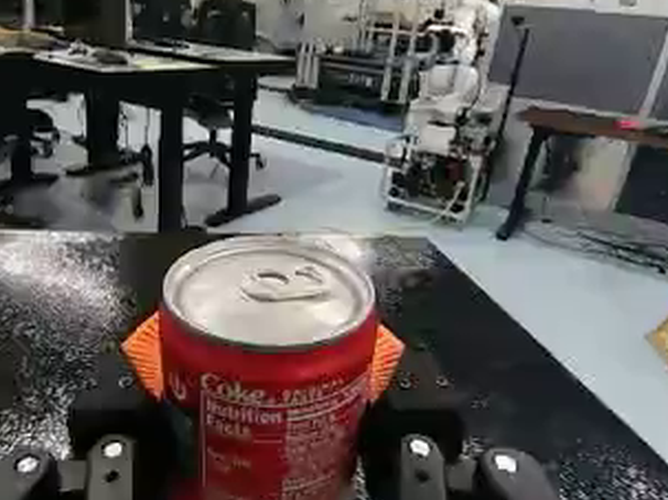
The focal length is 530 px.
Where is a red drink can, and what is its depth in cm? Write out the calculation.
Location: (270, 457)
Endpoints: (179, 431), (356, 431)
Apparent size = 356 - 179 = 177 px
Actual size ≈ 4.5 cm
Depth = focal length × actual size / apparent size = 530 × 4.5 / 177 = 13.5 cm
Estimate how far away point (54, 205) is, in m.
2.654
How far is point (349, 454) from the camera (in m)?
0.143
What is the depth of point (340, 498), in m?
0.148
